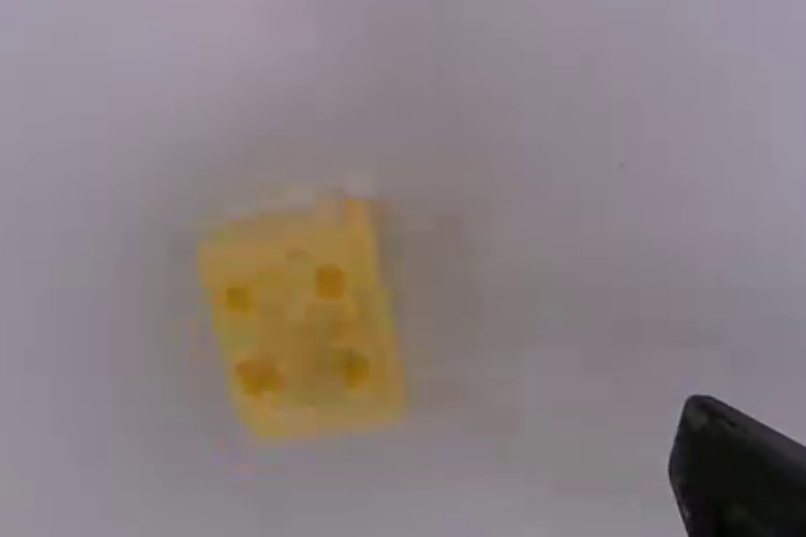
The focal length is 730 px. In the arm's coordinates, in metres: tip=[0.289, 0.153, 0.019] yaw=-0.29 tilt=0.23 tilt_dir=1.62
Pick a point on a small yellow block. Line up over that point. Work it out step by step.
Small yellow block: at (299, 318)
Going straight down, the gripper lands at: (338, 327)
Error right in the picture ~ -0.008 m
Error up in the picture ~ 0.001 m
Picture right, in the arm's axes = (cos(yaw), sin(yaw)) = (cos(-0.29), sin(-0.29)) = (0.958, -0.286)
Picture up, in the arm's axes = (-sin(yaw), cos(yaw)) = (0.286, 0.958)
Move = error right * picture right + error up * picture up = -0.008 * (0.958, -0.286) + 0.001 * (0.286, 0.958) = (-0.007, 0.003) m
Goal = tip + move = (0.289, 0.153) + (-0.007, 0.003) = (0.282, 0.156) m
Distance to move = sqrt((-0.007)**2 + 0.003**2) = 0.008 m
Lined up already (within 0.02 m)? 0.008 < 0.02, so yes
